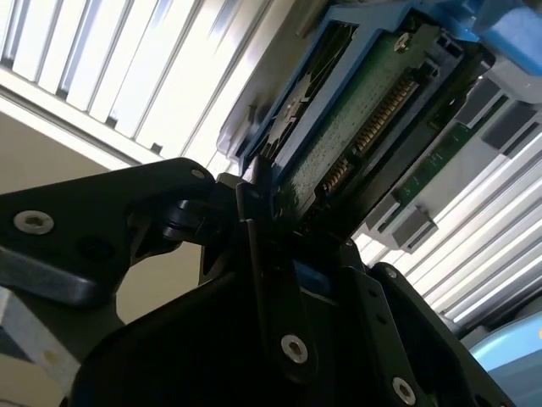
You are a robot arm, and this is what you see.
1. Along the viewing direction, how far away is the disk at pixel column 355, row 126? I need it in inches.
Close to 4 in.
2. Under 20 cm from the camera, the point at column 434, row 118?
yes
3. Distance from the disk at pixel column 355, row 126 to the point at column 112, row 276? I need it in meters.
I'd say 0.08 m.
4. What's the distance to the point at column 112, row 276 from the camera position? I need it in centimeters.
It's about 7 cm away.
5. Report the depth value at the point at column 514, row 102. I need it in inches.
Estimated at 10 in.
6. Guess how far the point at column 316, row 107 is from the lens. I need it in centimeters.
It's roughly 14 cm from the lens.
